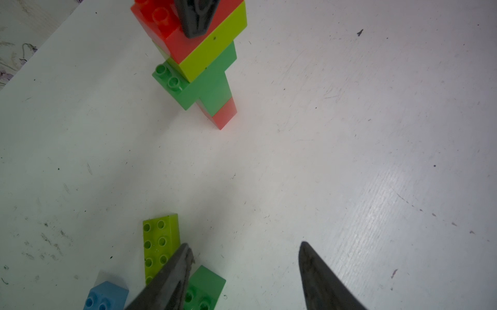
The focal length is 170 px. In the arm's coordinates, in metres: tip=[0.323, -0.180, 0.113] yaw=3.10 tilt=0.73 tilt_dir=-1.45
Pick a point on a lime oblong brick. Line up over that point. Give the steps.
Lime oblong brick: pixel (160, 247)
Where the gripper would land: (259, 225)
Gap right in the picture ≈ -0.103 m
Gap up in the picture ≈ -0.019 m
Picture right, in the arm's axes = (cos(yaw), sin(yaw)) = (cos(3.10), sin(3.10)) = (-0.999, 0.042)
Picture up, in the arm's axes = (-sin(yaw), cos(yaw)) = (-0.042, -0.999)
Move = gap right × picture right + gap up × picture up = -0.103 × (-0.999, 0.042) + (-0.019) × (-0.042, -0.999) = (0.104, 0.015) m
Goal = tip + move = (0.323, -0.180) + (0.104, 0.015) = (0.427, -0.165) m
Length of the move = √(0.104² + 0.015²) = 0.105 m
Lined up to begin with (within 0.02 m)? 0.105 ≥ 0.02, so no
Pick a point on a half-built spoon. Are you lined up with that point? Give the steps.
Half-built spoon: pixel (204, 67)
Where the gripper would land: (259, 225)
Gap right in the picture ≈ -0.029 m
Gap up in the picture ≈ 0.109 m
Picture right, in the arm's axes = (cos(yaw), sin(yaw)) = (cos(3.10), sin(3.10)) = (-0.999, 0.042)
Picture up, in the arm's axes = (-sin(yaw), cos(yaw)) = (-0.042, -0.999)
Move = gap right × picture right + gap up × picture up = -0.029 × (-0.999, 0.042) + 0.109 × (-0.042, -0.999) = (0.024, -0.110) m
Goal = tip + move = (0.323, -0.180) + (0.024, -0.110) = (0.347, -0.290) m
Length of the move = √(0.024² + (-0.110)²) = 0.113 m
Lined up (within 0.02 m)? 0.113 ≥ 0.02, so no
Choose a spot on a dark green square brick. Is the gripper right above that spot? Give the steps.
Dark green square brick: pixel (207, 284)
Where the gripper would land: (259, 225)
Gap right in the picture ≈ -0.049 m
Gap up in the picture ≈ -0.048 m
Picture right, in the arm's axes = (cos(yaw), sin(yaw)) = (cos(3.10), sin(3.10)) = (-0.999, 0.042)
Picture up, in the arm's axes = (-sin(yaw), cos(yaw)) = (-0.042, -0.999)
Move = gap right × picture right + gap up × picture up = -0.049 × (-0.999, 0.042) + (-0.048) × (-0.042, -0.999) = (0.051, 0.046) m
Goal = tip + move = (0.323, -0.180) + (0.051, 0.046) = (0.374, -0.134) m
Length of the move = √(0.051² + 0.046²) = 0.069 m
Lined up (within 0.02 m)? 0.069 ≥ 0.02, so no
